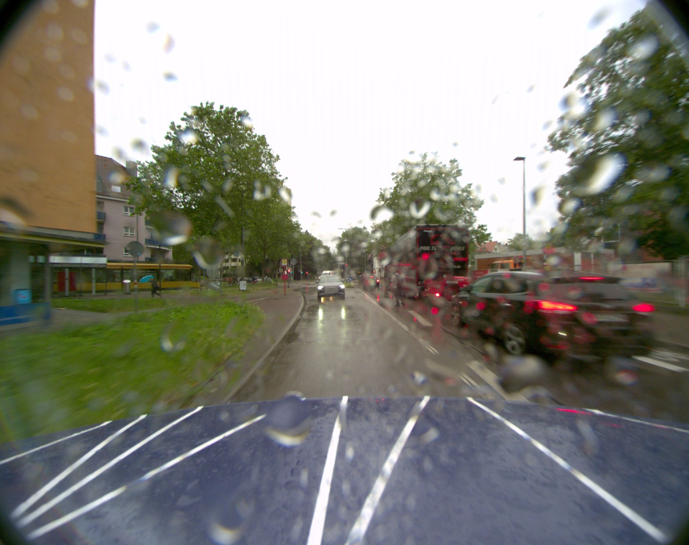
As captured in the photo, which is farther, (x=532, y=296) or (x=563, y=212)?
(x=563, y=212)

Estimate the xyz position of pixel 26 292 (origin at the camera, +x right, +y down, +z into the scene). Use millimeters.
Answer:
(-10019, 547, 7589)

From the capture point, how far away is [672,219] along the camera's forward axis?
34.2 feet

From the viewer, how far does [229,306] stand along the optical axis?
10.2 m

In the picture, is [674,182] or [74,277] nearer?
[674,182]

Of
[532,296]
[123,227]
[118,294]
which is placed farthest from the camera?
[123,227]

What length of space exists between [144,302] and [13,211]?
21.7 feet

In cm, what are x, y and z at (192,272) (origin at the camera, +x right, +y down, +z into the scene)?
(-1747, -33, 2750)

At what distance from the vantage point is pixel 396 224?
31.1 m

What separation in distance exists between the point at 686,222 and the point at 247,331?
56.3 feet

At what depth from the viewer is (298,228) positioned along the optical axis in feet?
129

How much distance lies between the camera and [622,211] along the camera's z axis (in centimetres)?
920

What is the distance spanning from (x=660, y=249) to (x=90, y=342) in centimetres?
1976

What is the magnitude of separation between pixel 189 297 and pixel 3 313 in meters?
13.1

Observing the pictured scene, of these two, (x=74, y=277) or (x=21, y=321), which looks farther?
(x=74, y=277)

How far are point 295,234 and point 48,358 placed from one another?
33.9 meters

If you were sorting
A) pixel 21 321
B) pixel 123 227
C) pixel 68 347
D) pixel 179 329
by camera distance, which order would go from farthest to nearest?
1. pixel 123 227
2. pixel 21 321
3. pixel 179 329
4. pixel 68 347

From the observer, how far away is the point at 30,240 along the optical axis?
680cm

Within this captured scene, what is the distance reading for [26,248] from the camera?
24.0 ft

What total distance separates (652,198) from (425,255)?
7952 millimetres

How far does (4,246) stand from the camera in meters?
6.84

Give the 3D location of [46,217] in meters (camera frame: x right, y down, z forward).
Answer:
(-9.67, -1.88, 7.82)

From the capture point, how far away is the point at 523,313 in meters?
4.19
